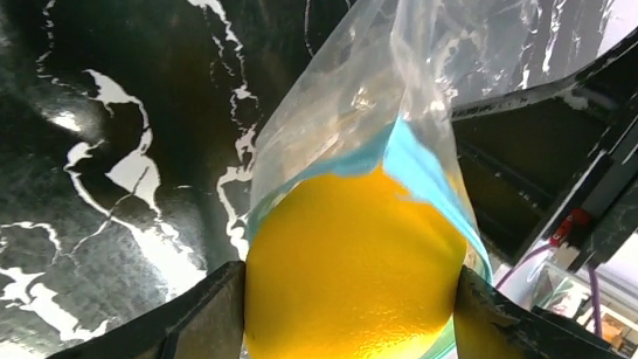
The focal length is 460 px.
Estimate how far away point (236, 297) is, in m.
0.123
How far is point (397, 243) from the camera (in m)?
0.125
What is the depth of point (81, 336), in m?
0.161
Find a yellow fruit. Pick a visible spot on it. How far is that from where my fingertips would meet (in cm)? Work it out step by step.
Where the fingertips would meet: pixel (351, 271), depth: about 14.9 cm
Yellow fruit: pixel (353, 266), depth: about 12.3 cm
Ahead = object depth - fingertip depth = 12.3 - 14.9 = -2.6 cm
Right of the fingertips: about 0.1 cm
Down from the fingertips: about -0.5 cm
Straight-line distance = sqrt(ahead^2 + right^2 + down^2) = sqrt((-2.6)^2 + 0.1^2 + (-0.5)^2) = 2.6 cm
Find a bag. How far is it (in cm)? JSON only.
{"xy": [431, 39], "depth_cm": 22.2}
